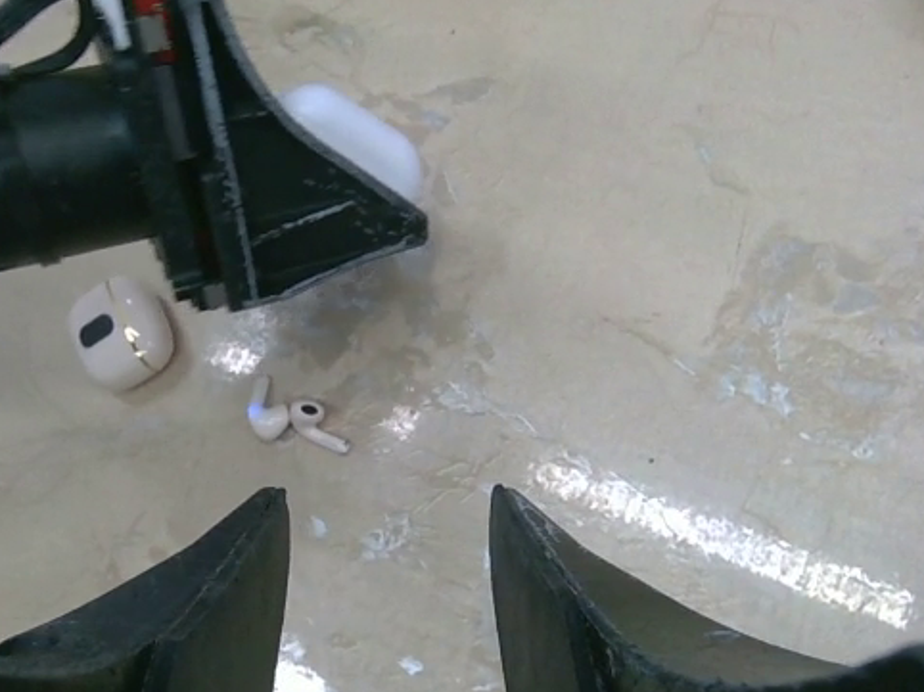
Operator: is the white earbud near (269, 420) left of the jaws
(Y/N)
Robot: Y.
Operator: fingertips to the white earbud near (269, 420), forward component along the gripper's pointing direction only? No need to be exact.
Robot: 13 cm along the approach axis.
